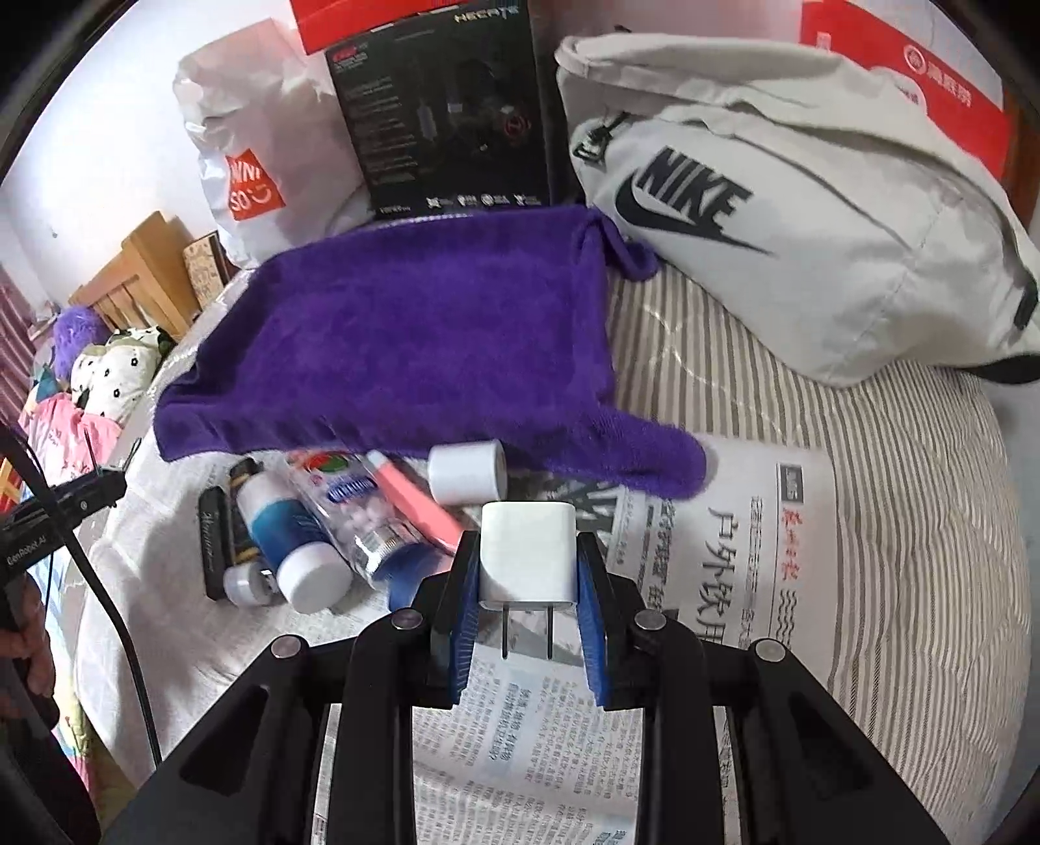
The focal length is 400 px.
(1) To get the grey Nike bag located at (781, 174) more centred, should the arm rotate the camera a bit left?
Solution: No
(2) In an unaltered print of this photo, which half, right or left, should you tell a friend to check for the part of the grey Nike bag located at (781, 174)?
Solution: Right
